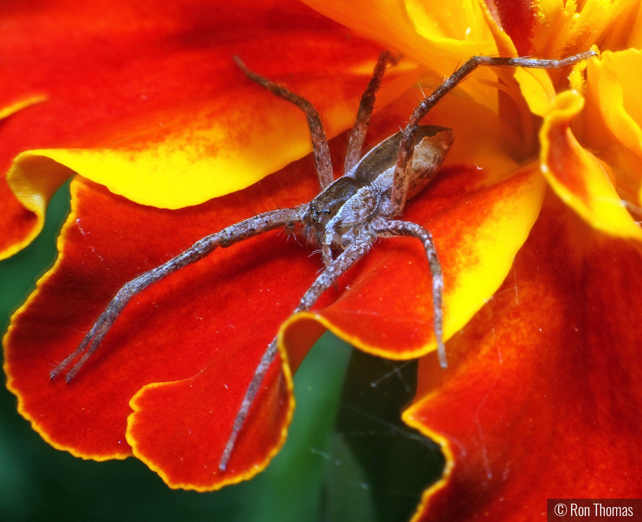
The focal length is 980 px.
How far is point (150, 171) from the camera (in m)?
0.044
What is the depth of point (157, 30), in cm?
4.8
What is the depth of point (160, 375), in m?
0.041
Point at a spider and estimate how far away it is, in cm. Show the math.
Pixel: (335, 209)
Edges: (69, 379), (589, 50)
Span in the image = √((589 - 69)² + (379 - 50)²) = 615 px
True span ≈ 2.9 cm
Depth = focal length × true span / span in the image = 980 × 2.9 / 615 = 4.6 cm
